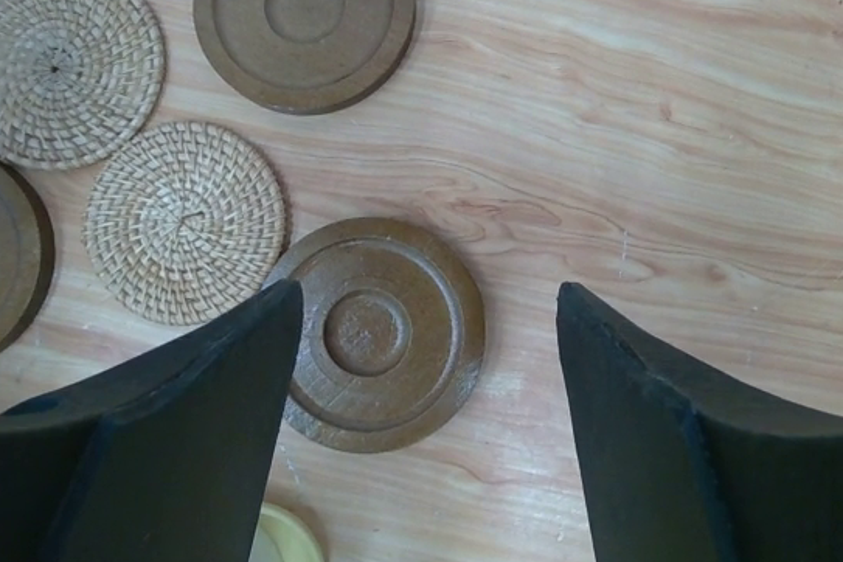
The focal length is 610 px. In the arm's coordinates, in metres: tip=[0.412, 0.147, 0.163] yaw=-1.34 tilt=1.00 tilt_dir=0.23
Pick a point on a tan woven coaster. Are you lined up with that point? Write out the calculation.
Tan woven coaster: at (62, 44)
Spot straight below the gripper: (437, 298)
Gap right in the picture ≈ -0.192 m
Gap up in the picture ≈ 0.126 m
Picture right, in the arm's axes = (cos(yaw), sin(yaw)) = (cos(-1.34), sin(-1.34)) = (0.229, -0.973)
Picture up, in the arm's axes = (-sin(yaw), cos(yaw)) = (0.973, 0.229)
Move = gap right × picture right + gap up × picture up = -0.192 × (0.229, -0.973) + 0.126 × (0.973, 0.229) = (0.079, 0.216) m
Goal = tip + move = (0.412, 0.147) + (0.079, 0.216) = (0.491, 0.363) m
Length of the move = √(0.079² + 0.216²) = 0.230 m
Lined up (within 0.02 m)? 0.230 ≥ 0.02, so no
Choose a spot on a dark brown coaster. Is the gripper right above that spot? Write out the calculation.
Dark brown coaster: at (8, 236)
Spot straight below the gripper: (437, 298)
Gap right in the picture ≈ -0.207 m
Gap up in the picture ≈ 0.027 m
Picture right, in the arm's axes = (cos(yaw), sin(yaw)) = (cos(-1.34), sin(-1.34)) = (0.229, -0.973)
Picture up, in the arm's axes = (-sin(yaw), cos(yaw)) = (0.973, 0.229)
Move = gap right × picture right + gap up × picture up = -0.207 × (0.229, -0.973) + 0.027 × (0.973, 0.229) = (-0.021, 0.208) m
Goal = tip + move = (0.412, 0.147) + (-0.021, 0.208) = (0.391, 0.355) m
Length of the move = √((-0.021)² + 0.208²) = 0.209 m
Lined up (within 0.02 m)? 0.209 ≥ 0.02, so no
